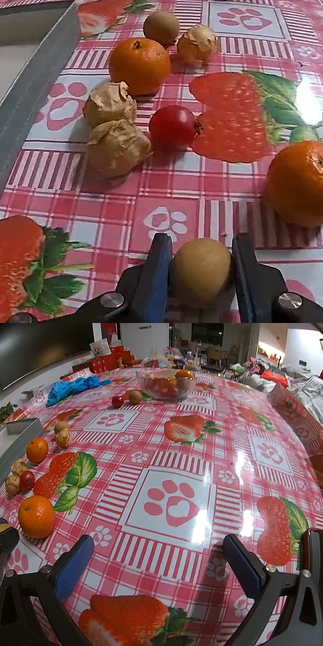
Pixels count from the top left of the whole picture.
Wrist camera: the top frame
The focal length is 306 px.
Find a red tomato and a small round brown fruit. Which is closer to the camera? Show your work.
Red tomato: at (172, 128), depth ≈ 14.8 cm
Small round brown fruit: at (200, 274), depth ≈ 10.0 cm
Compare the depths: 10.0 < 14.8
Closer: small round brown fruit
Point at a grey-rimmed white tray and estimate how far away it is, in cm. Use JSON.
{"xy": [2, 147], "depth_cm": 13.4}
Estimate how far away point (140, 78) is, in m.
0.168
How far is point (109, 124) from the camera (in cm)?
13.7
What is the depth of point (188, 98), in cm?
18.5
